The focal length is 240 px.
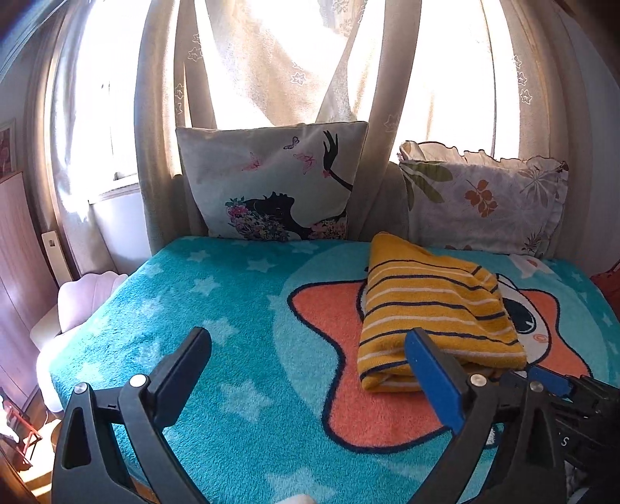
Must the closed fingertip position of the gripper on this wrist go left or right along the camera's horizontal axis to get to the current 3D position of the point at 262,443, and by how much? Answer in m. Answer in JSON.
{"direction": "left", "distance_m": 0.042}

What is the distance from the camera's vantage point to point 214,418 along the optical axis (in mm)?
190

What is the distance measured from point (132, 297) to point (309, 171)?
1.316 feet

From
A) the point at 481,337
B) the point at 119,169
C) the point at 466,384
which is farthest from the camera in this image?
the point at 119,169

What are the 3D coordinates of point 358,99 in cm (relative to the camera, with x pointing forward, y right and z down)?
(38.7, 9.9, -31.9)

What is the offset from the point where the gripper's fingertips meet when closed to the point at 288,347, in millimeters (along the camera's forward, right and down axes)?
(149, -24, 73)

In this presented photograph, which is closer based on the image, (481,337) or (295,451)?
(295,451)

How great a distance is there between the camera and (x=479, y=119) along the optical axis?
35.2 centimetres

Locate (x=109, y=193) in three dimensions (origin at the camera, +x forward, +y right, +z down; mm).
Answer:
(647, -758, -254)

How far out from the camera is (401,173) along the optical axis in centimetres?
46.1

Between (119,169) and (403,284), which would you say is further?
(119,169)

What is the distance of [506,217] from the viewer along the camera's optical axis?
1.256 feet

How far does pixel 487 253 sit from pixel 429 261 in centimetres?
26.2

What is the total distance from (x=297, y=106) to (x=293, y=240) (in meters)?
0.319

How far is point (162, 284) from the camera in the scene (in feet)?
1.281

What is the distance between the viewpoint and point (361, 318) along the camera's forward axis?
31.8 centimetres

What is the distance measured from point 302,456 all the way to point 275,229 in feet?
1.352

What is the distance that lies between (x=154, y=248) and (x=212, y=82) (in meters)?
0.442

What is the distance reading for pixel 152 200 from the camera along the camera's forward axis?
489 mm

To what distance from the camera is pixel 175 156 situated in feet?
1.745

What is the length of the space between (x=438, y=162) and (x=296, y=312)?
38.3 centimetres

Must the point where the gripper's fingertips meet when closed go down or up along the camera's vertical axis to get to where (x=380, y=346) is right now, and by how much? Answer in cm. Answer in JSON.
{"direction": "down", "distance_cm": 5.4}

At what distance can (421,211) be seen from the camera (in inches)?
17.90

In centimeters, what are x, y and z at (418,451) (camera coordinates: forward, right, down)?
(14.8, 10.2, 17.6)

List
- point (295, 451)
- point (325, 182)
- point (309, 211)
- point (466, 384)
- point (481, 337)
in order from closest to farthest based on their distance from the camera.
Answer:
1. point (466, 384)
2. point (295, 451)
3. point (481, 337)
4. point (325, 182)
5. point (309, 211)

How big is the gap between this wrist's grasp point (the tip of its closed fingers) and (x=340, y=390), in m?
0.142

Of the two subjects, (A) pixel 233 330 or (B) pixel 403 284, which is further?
(A) pixel 233 330
